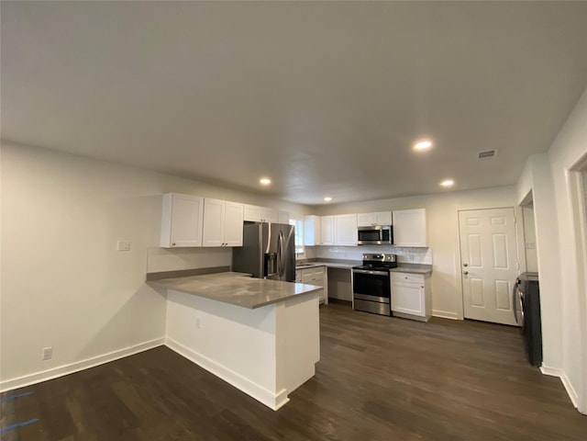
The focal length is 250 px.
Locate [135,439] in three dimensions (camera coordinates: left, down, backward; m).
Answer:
(1.16, 1.61, -1.83)

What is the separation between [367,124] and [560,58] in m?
1.11

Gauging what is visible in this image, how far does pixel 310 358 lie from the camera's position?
268 centimetres

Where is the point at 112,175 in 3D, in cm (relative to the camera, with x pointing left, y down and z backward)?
(227, -57, -313)

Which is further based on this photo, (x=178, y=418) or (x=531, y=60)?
(x=178, y=418)

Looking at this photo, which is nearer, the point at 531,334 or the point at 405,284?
the point at 531,334

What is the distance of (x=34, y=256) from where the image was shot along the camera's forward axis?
2586mm

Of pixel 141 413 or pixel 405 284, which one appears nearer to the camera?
pixel 141 413

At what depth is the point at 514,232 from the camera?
170 inches

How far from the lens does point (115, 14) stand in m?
1.09

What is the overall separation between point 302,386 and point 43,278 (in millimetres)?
2923

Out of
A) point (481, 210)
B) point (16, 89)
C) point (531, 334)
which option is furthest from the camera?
point (481, 210)

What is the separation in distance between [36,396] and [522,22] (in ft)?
14.6

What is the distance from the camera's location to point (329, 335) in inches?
150

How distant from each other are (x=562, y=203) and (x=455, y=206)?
2.55 metres

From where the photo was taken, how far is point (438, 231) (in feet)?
16.2

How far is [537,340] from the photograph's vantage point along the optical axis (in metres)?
2.84

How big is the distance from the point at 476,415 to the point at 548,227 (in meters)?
2.03

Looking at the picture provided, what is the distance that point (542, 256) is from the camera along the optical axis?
2670 mm

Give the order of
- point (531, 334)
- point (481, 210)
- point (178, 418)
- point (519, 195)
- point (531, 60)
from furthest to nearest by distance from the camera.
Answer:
point (481, 210) → point (519, 195) → point (531, 334) → point (178, 418) → point (531, 60)

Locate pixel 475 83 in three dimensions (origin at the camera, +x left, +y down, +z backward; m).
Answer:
(-1.13, -0.85, -1.54)

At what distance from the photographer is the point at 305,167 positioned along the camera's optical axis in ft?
10.6

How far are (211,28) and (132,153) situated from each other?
2198mm
